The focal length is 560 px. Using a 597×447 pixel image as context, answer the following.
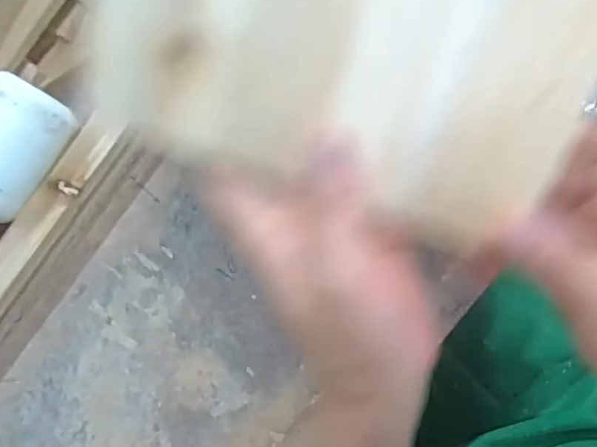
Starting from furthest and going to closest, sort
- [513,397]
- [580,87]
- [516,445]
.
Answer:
[513,397] → [516,445] → [580,87]

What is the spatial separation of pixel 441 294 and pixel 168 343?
199 mm

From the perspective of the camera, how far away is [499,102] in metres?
0.225

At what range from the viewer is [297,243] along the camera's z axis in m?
0.226

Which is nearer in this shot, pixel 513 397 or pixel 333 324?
pixel 333 324

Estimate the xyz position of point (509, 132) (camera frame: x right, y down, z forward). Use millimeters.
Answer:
(87, -36, 226)

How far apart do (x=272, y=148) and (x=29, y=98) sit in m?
0.250

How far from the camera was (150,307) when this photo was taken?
42.4 centimetres

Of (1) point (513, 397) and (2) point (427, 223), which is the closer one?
(2) point (427, 223)

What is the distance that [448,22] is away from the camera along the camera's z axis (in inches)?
8.75

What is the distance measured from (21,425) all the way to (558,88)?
423 mm

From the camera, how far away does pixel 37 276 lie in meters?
0.437

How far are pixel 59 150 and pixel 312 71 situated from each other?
26.5 cm

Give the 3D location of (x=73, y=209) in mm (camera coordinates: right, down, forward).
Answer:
(-160, -7, 433)

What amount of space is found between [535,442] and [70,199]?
388 mm

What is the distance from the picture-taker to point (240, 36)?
0.777 ft

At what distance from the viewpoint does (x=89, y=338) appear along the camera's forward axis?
0.431 metres

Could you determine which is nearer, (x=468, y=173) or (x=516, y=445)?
(x=468, y=173)

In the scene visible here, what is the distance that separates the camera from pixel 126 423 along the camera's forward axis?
410mm

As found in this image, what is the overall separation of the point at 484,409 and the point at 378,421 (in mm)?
255

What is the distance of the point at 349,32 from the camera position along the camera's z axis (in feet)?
0.749

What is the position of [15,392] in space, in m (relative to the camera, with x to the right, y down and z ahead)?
(-0.208, 0.129, 0.434)

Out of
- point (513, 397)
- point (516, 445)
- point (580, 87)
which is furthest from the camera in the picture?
point (513, 397)
